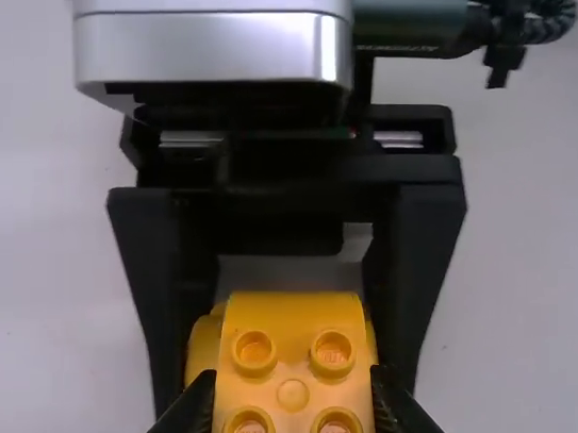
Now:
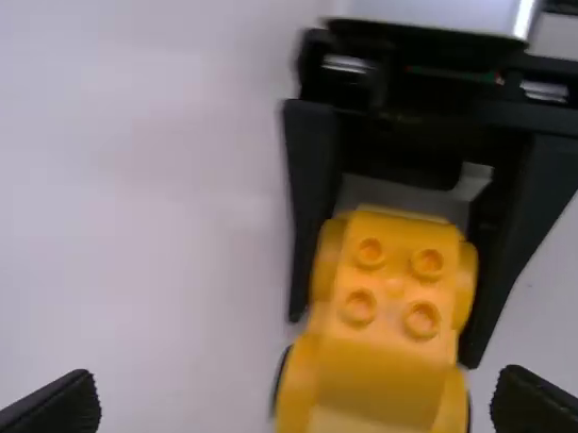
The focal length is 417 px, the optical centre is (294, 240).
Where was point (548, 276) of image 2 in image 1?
[458, 331]
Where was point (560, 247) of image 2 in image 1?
[462, 297]
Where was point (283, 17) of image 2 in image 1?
hidden
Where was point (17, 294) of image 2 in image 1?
out of view
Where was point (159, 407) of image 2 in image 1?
out of view
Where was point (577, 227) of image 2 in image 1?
[472, 272]
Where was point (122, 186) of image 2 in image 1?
out of view
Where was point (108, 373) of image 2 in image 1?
out of view
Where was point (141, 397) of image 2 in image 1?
out of view
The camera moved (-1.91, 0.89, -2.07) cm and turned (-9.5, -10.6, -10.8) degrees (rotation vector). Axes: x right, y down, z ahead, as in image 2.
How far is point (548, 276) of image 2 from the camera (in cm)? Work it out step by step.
In image 1: (458, 331)
Lens distortion: small
Without the rotation = (458, 331) rotated by (9.5, 10.6, 10.8) degrees = (533, 304)
Disparity in y = 304 - 276 = 28 px
Pixels from centre = 304 - 240 = 64 px
Depth = (focal length * move down - pixels from centre * move ahead) / disparity = (417 * 0.89 - 64 * (-2.07)) / 28 = (371.13 - (-132.48)) / 28 = 503.61 / 28 = 18.0 cm
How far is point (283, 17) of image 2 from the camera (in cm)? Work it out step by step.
In image 1: hidden, so can't triangulate
Estimated depth ~ 26.7 cm
